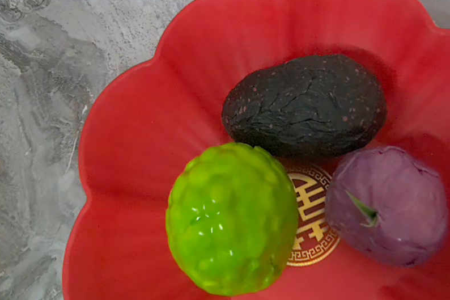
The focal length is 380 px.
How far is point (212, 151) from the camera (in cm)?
19.6
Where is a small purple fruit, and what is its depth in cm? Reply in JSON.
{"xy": [386, 193], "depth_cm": 18.0}
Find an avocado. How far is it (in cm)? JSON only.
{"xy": [304, 108], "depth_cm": 20.5}
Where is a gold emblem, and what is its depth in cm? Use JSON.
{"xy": [315, 239], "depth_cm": 23.0}
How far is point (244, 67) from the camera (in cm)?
25.4
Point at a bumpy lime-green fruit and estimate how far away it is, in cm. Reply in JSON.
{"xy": [232, 215], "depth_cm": 17.5}
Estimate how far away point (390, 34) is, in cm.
22.6
